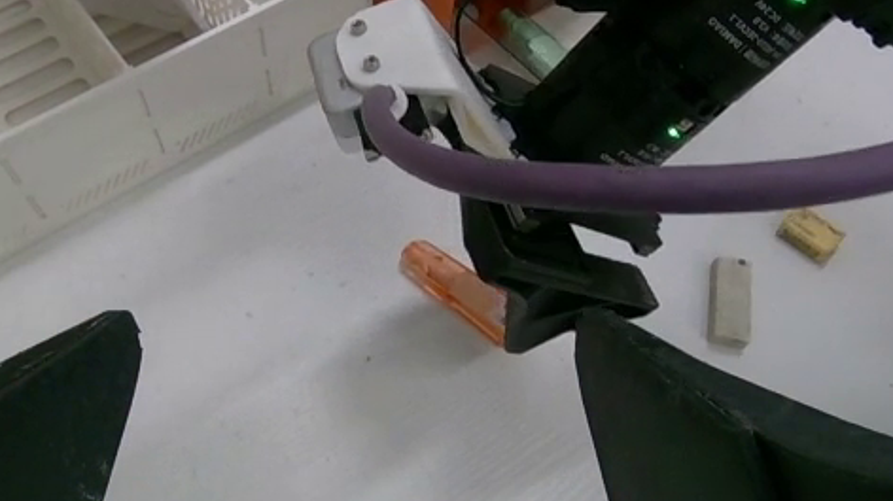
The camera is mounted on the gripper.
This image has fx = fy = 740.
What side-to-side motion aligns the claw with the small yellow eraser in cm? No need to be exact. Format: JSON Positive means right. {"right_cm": 27}
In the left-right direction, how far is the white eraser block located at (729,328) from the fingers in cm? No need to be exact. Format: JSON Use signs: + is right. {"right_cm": 20}
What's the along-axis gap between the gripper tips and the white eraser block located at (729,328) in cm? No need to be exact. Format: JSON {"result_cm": 14}
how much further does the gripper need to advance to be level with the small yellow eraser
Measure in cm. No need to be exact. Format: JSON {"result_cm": 20}
